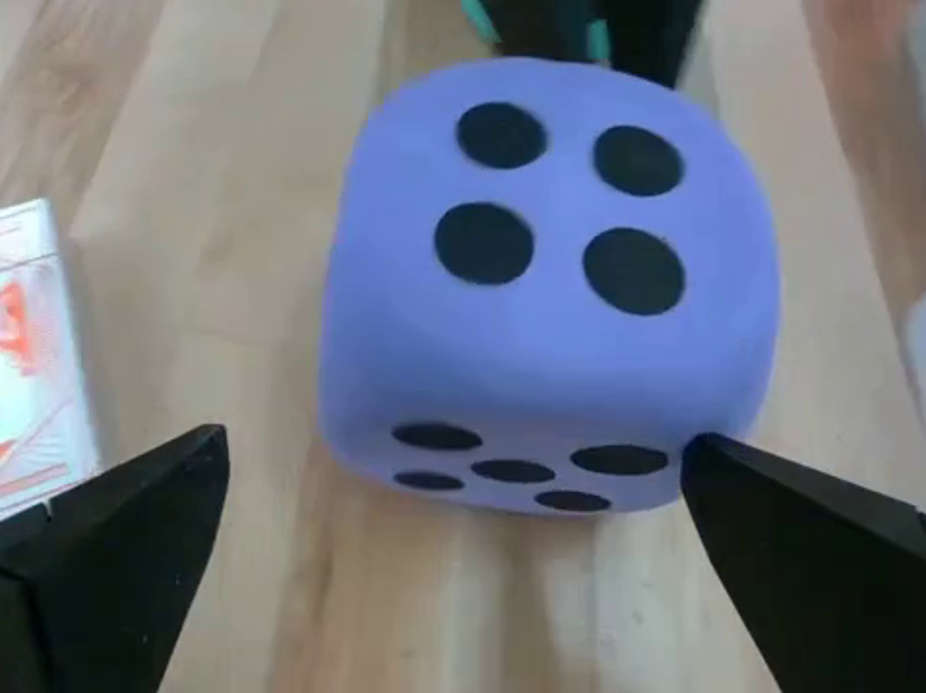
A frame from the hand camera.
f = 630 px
- Looking at this frame, how far are the fingertips from the purple die?
(a) 3 cm (b) 5 cm
- a
